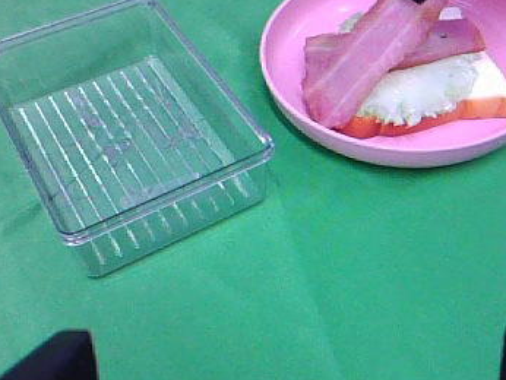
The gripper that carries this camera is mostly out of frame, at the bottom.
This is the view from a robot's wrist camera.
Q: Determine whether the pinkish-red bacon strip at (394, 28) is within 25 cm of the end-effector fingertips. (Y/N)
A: N
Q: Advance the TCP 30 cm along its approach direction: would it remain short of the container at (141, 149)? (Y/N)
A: Y
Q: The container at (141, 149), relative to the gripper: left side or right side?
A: I'd say left.
